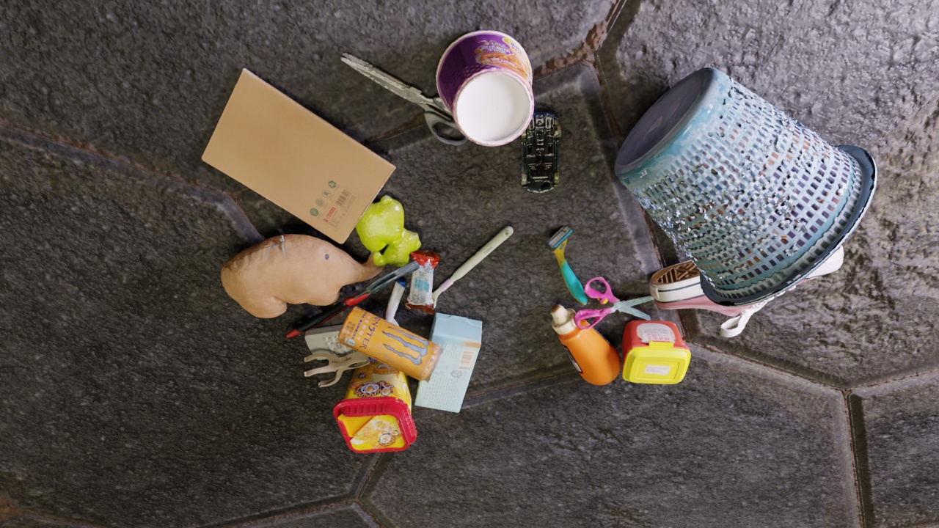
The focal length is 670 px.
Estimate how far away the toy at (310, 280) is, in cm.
92.8
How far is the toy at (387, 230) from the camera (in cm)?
90.2
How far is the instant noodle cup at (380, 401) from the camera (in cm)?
106.2
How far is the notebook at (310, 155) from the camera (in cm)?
83.8
